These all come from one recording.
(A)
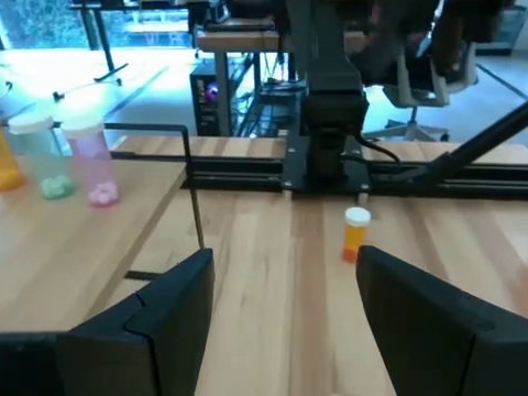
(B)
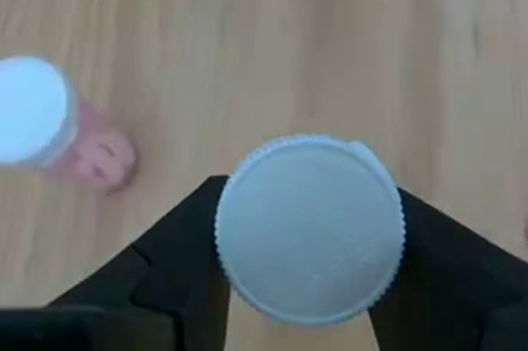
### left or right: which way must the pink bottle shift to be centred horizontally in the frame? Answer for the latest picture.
right

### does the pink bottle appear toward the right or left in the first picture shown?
left

